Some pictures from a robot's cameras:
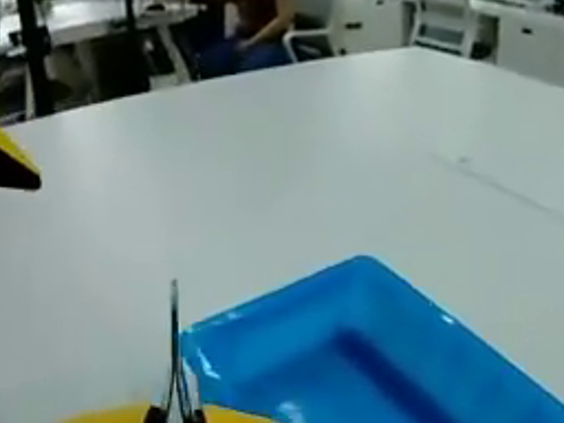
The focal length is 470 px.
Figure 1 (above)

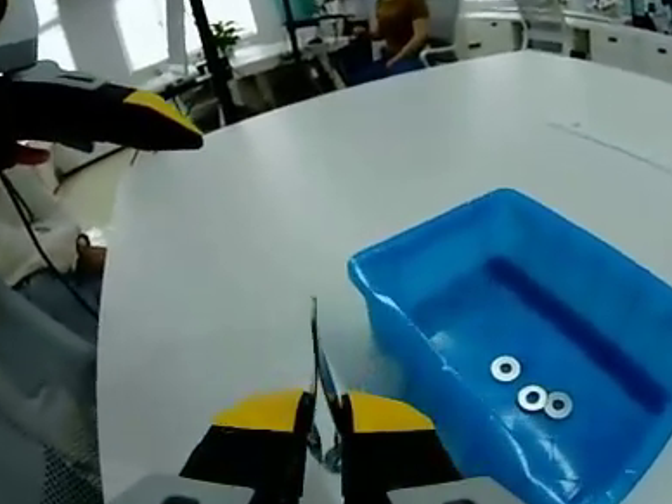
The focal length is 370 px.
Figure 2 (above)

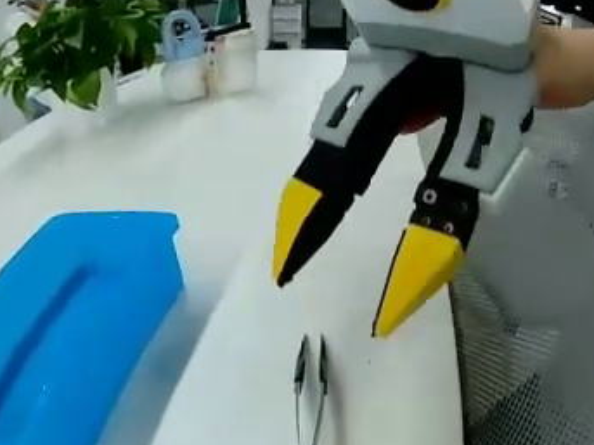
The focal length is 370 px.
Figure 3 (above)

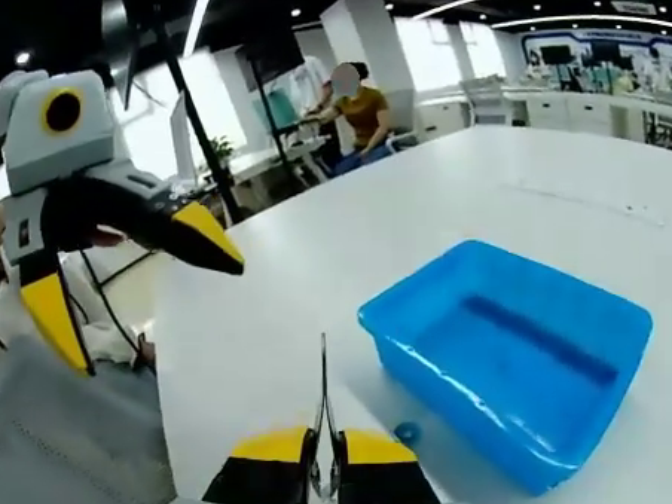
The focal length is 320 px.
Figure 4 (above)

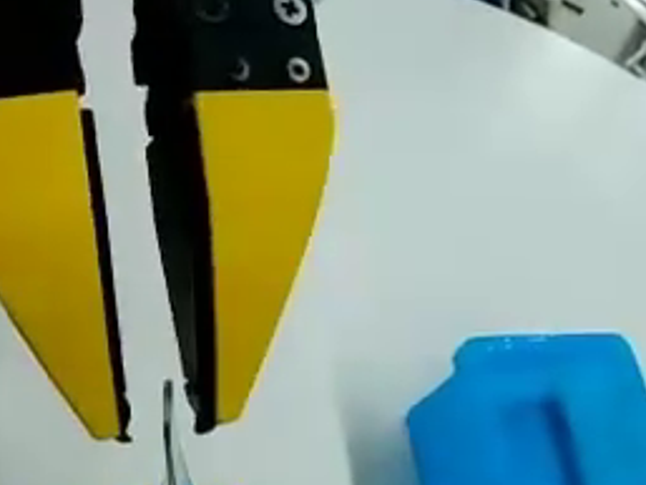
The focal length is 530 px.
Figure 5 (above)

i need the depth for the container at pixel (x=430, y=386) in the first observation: 23.3 centimetres
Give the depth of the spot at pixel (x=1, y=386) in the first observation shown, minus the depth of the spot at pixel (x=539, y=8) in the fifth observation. -172.4 centimetres
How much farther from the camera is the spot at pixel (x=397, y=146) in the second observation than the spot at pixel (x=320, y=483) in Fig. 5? 24.2 centimetres
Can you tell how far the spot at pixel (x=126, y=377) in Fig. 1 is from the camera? 24.6 centimetres
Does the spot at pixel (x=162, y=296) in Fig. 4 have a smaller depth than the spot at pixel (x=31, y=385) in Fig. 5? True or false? false
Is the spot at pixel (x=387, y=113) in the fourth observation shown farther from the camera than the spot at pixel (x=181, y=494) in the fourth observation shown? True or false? true
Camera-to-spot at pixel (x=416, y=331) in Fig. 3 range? 20.2 centimetres
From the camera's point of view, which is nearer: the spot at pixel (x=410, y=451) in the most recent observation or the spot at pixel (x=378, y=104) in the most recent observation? the spot at pixel (x=410, y=451) in the most recent observation
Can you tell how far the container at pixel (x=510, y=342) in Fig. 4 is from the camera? 20.1 centimetres
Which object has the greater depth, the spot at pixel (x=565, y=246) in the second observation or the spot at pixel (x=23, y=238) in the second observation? the spot at pixel (x=23, y=238) in the second observation
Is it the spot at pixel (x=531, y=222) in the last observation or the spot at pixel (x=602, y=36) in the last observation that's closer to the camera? the spot at pixel (x=531, y=222) in the last observation
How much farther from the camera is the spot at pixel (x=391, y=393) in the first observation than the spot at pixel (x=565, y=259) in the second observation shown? 6.0 centimetres
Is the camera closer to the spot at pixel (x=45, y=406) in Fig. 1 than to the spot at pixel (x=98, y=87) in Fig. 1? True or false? true
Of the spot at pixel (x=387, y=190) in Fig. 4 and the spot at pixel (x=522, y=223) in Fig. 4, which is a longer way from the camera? the spot at pixel (x=387, y=190) in Fig. 4
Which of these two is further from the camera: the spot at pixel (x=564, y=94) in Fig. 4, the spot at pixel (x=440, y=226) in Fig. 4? the spot at pixel (x=564, y=94) in Fig. 4
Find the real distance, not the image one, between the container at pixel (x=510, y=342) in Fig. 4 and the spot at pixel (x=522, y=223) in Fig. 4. 20.8 centimetres
